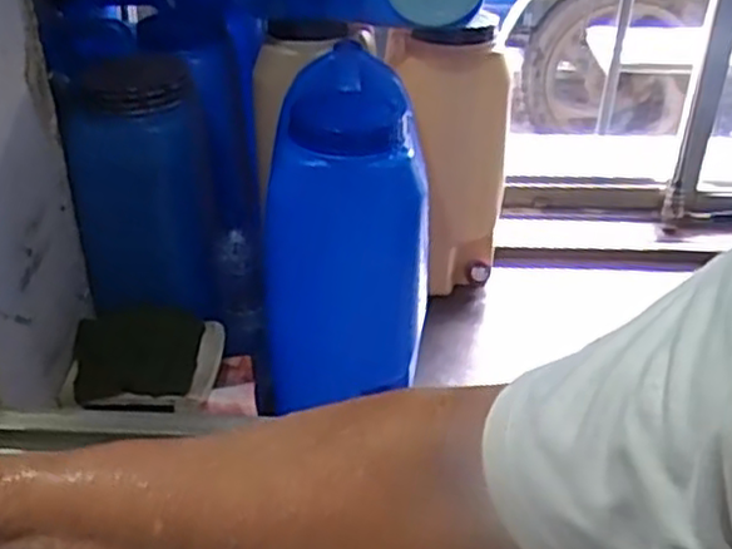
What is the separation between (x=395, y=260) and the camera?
0.95 meters

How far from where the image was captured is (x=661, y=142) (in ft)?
7.42

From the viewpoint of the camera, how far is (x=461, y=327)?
1.30 m

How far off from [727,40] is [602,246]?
0.60 meters

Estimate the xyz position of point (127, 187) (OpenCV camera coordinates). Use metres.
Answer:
(-0.280, -0.102, 0.958)

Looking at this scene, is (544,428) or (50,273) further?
(50,273)

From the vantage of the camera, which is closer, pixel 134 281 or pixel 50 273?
pixel 50 273

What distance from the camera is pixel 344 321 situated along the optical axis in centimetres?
100.3

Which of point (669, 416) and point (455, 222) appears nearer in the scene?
point (669, 416)

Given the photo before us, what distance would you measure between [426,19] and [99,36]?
0.52 metres

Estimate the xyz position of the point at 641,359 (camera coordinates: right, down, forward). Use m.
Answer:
(0.092, 0.028, 0.280)

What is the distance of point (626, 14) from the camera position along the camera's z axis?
2.54 m

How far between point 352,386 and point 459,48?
489 mm

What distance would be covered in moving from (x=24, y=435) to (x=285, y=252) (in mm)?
346

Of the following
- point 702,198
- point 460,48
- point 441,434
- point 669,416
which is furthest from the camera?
point 702,198

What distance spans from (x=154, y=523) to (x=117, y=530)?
0.02 meters

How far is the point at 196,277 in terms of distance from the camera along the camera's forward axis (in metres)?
1.05

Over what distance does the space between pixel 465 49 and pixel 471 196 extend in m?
0.25

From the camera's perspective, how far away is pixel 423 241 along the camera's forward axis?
968 millimetres

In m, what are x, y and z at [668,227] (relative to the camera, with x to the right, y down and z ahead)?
(0.569, -0.089, 1.574)

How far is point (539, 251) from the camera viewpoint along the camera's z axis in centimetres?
150.2

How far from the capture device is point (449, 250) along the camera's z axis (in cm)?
133.8

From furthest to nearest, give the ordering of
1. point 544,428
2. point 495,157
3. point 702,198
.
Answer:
point 702,198 → point 495,157 → point 544,428
